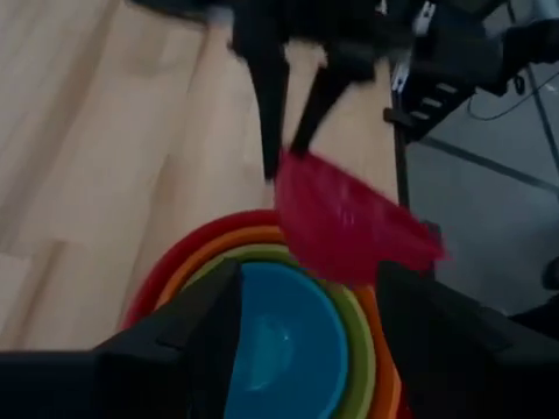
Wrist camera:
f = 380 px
Any blue bowl in view? (Y/N)
=> Y
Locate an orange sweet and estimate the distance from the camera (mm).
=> can't see any orange sweet
Estimate the camera's range to the spot at (444,297). Use mm. Just the number.
=> 79
Estimate how far the spot at (550,204) lies from the spot at (198,47) in the physical scene. Use mm. Just the number.
=> 2293
